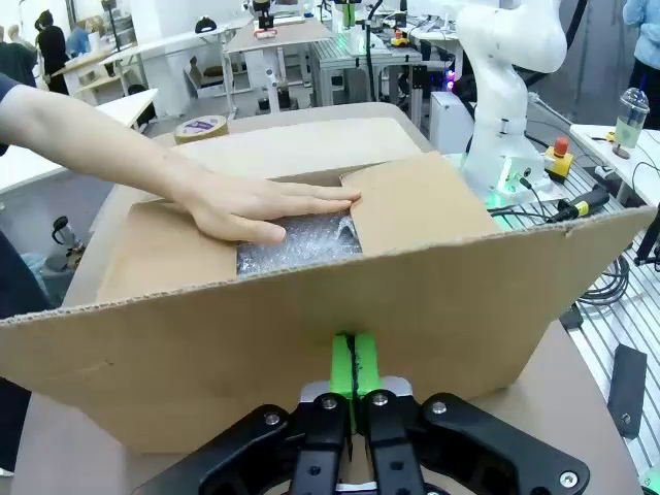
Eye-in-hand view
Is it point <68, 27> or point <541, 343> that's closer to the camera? Point <541, 343> is the nearer one.
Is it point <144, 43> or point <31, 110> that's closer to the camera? Point <31, 110> is the nearer one.
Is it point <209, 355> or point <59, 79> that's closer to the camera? Point <209, 355> is the nearer one.
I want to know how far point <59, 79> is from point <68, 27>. Best guess: 736 mm.
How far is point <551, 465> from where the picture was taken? 66 mm or so.
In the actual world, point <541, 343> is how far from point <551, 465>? About 314 mm apart.
